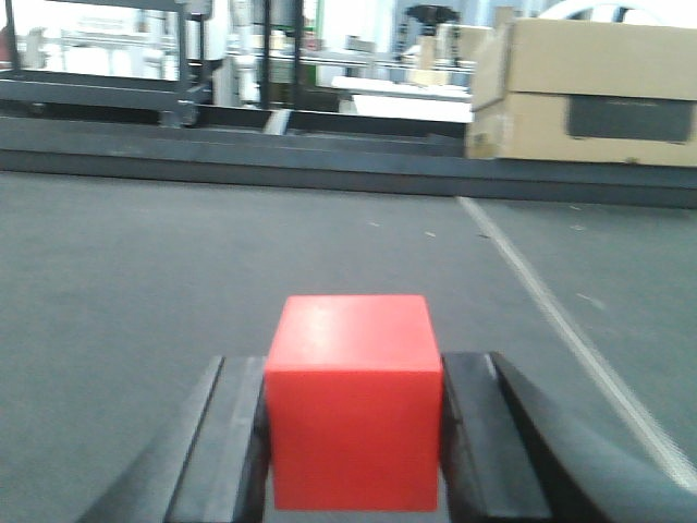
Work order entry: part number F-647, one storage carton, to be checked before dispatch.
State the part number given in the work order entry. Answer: The part number is F-647.
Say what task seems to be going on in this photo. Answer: A gripper seems to be picking up or holding a red block above a dark surface.
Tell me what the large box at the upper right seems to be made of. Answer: It seems to be made of brown cardboard.
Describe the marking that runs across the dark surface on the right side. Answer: It is a straight, pale line running diagonally along the surface.
Find the distance between the point at (166, 413) and the camera. Answer: 45.3 cm
What's the 3D distance the cardboard box located at (588, 93) to the spot located at (354, 403)? Answer: 102.9 cm
Could you estimate how far the spot located at (354, 403) is from the camera? Answer: 10.3 cm
